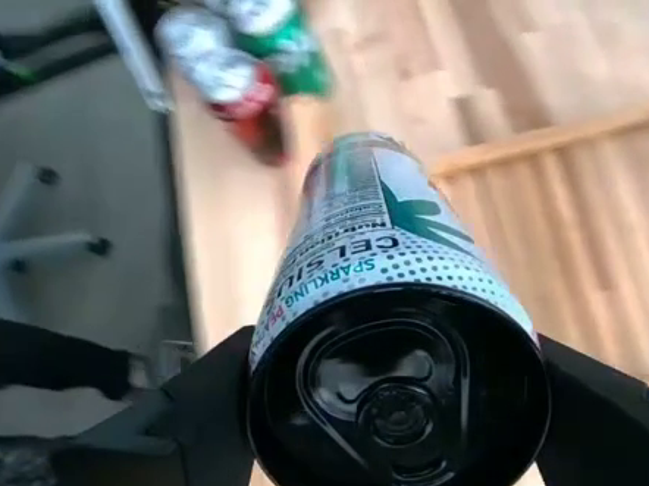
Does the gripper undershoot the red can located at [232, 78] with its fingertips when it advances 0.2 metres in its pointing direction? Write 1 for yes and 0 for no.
1
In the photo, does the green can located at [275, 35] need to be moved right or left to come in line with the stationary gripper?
right
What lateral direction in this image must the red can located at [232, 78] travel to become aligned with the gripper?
right
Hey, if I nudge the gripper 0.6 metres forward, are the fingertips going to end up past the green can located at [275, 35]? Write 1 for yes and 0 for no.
1
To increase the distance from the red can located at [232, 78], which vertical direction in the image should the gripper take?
down
